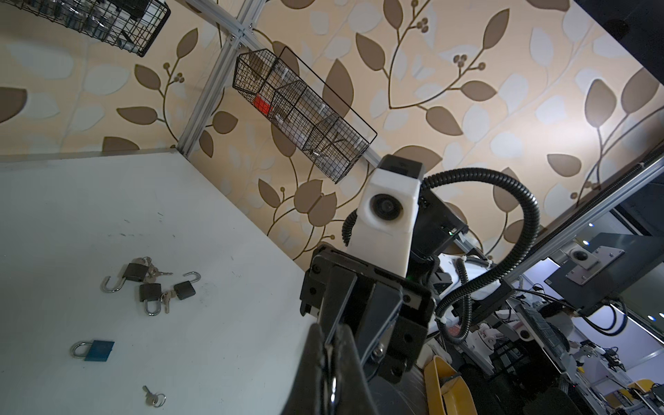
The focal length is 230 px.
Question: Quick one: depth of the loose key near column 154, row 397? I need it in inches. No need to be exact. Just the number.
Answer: 13

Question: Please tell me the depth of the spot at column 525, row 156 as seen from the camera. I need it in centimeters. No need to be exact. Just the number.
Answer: 61

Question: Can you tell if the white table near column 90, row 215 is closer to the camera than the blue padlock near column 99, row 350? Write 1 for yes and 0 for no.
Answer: 0

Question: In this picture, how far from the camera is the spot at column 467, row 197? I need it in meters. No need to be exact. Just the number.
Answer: 0.67

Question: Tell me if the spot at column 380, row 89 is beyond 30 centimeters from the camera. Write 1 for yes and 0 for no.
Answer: 1

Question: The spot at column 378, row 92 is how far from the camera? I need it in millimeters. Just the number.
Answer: 655

